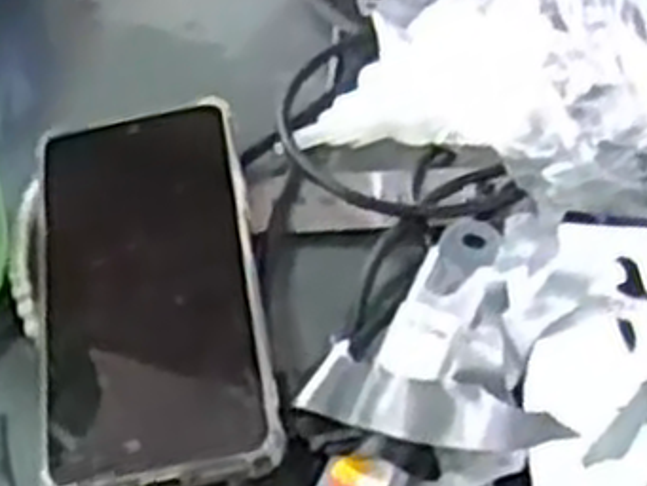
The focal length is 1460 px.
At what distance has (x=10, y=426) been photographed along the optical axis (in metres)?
0.492

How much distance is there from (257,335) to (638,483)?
0.425 feet

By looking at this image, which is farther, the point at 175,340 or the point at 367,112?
the point at 367,112

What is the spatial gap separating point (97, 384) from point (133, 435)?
0.96 inches

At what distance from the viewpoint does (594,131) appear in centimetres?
53.6

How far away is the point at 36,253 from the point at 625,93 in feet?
0.717

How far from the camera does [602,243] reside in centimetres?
52.5

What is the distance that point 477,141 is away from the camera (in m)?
0.555

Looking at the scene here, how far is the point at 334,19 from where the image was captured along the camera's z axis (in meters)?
0.634

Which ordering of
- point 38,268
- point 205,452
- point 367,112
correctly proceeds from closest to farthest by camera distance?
point 205,452 → point 38,268 → point 367,112

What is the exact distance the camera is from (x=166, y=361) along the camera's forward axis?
1.602 feet

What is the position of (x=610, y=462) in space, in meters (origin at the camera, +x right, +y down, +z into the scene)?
(0.088, 0.068, 0.466)

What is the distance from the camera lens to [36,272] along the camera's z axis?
1.712ft

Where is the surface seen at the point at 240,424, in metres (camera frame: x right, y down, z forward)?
(-0.027, 0.058, 0.469)

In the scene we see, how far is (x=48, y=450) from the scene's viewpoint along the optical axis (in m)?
0.472

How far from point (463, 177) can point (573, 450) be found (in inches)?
5.08

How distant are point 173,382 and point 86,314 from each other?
0.148 ft

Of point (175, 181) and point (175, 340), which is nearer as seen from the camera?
point (175, 340)

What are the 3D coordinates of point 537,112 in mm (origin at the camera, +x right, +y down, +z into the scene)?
(79, -48, 540)

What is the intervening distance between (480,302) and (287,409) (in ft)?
0.258

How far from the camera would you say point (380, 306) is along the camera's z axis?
0.522 m

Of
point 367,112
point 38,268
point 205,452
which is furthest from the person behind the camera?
point 367,112
